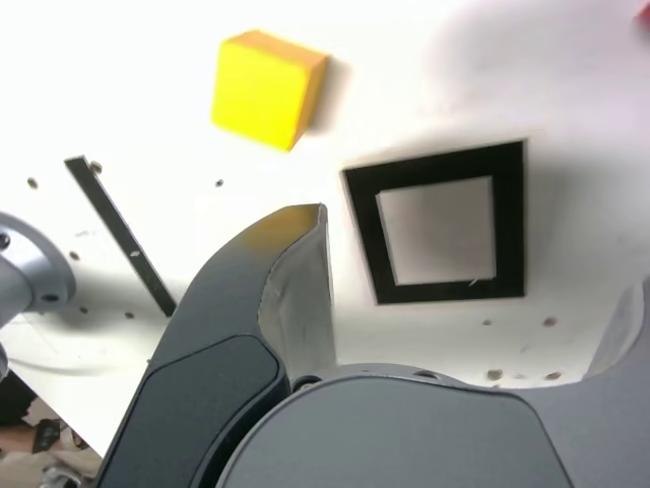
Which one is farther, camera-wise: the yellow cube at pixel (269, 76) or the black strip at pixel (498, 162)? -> The black strip.
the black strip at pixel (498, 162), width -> 9.5 cm.
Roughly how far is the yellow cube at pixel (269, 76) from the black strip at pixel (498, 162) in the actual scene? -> 12.5 cm.
